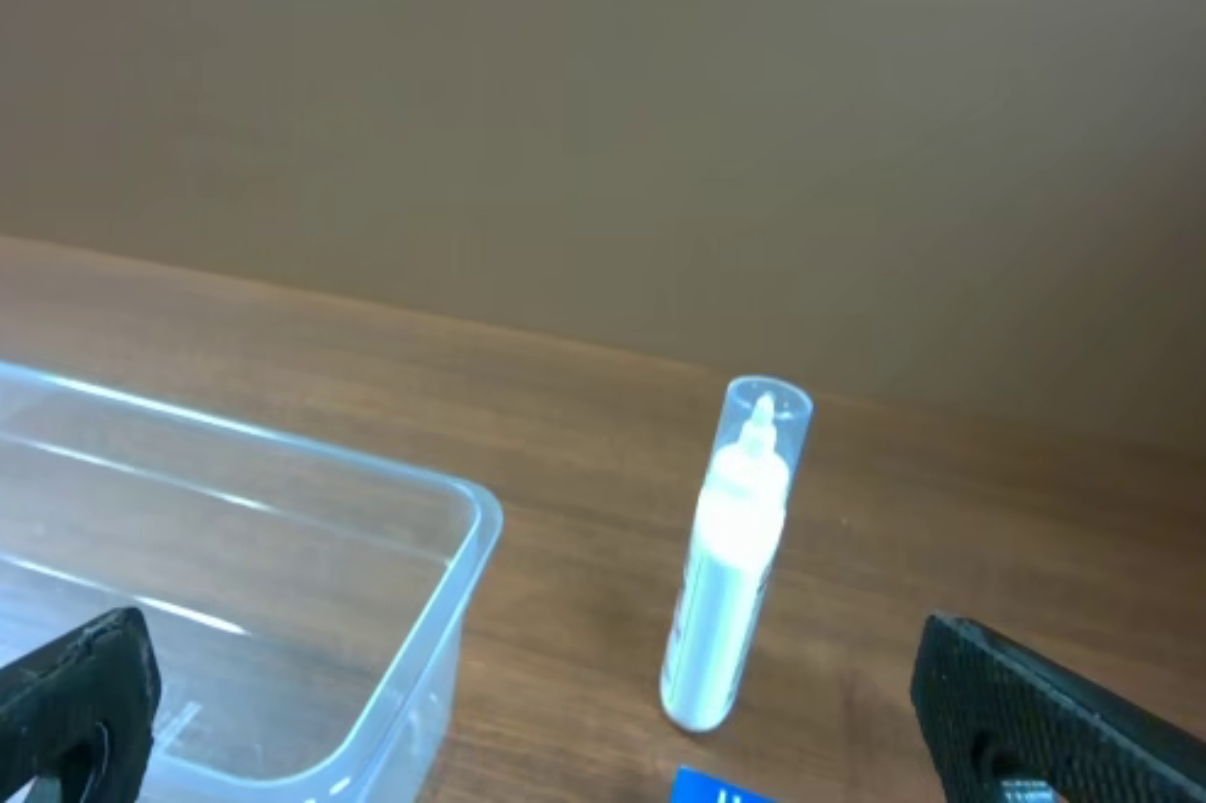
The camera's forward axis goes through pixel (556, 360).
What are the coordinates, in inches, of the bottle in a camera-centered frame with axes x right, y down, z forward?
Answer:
(2.8, 1.0, 10.6)
